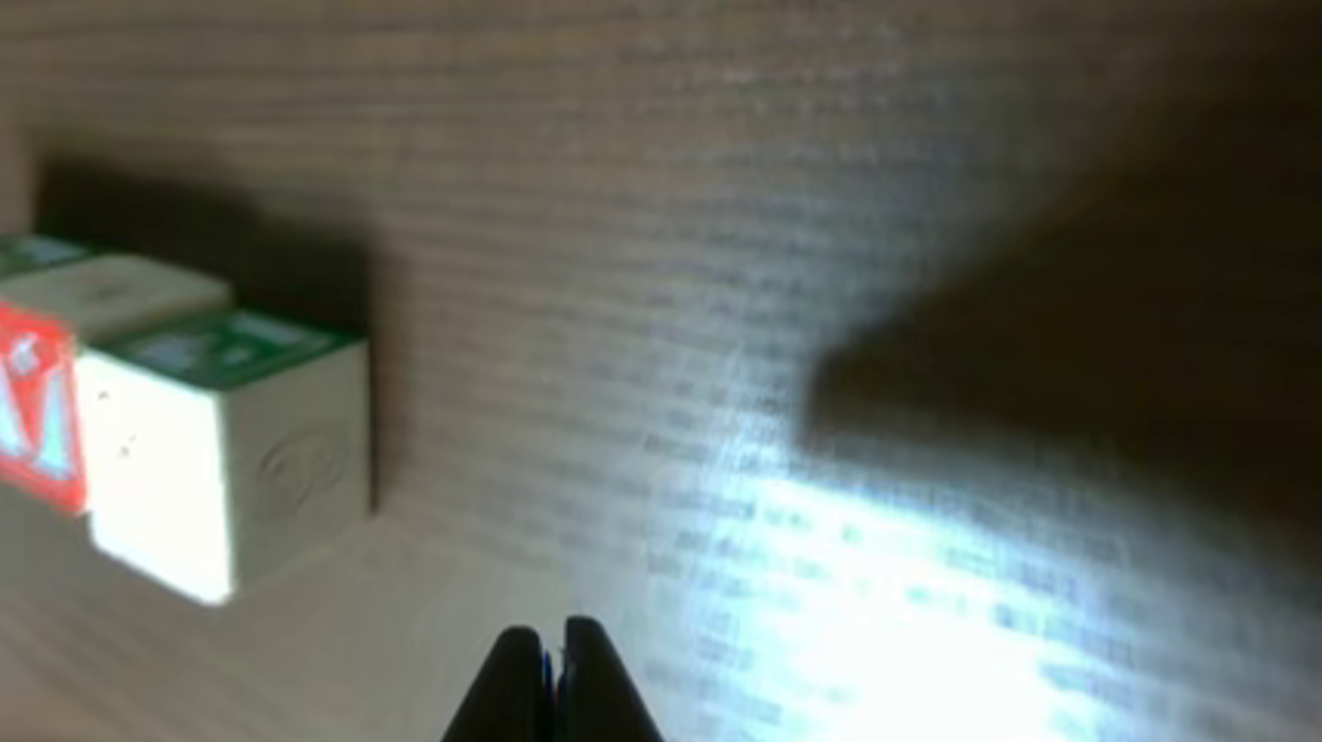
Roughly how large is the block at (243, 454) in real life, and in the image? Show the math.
True size ≈ 3.9 cm
Edges: (91, 467), (368, 444)
Size in pixels = √((368 - 91)² + (467 - 444)²) = 278 px
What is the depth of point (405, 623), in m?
0.159
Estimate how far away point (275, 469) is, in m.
0.137
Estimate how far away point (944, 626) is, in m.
0.109
